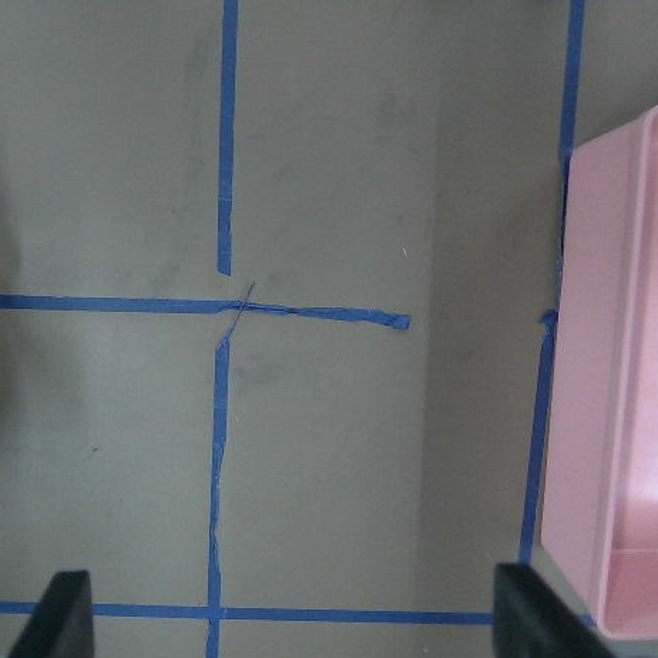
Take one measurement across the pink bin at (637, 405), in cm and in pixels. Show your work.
Physical size: about 30.8 cm
Edge pixels: (616, 130), (616, 637)
Size in pixels = 637 - 130 = 507 px
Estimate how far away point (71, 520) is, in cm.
49.9
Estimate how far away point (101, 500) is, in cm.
49.7
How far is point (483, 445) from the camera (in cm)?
49.0
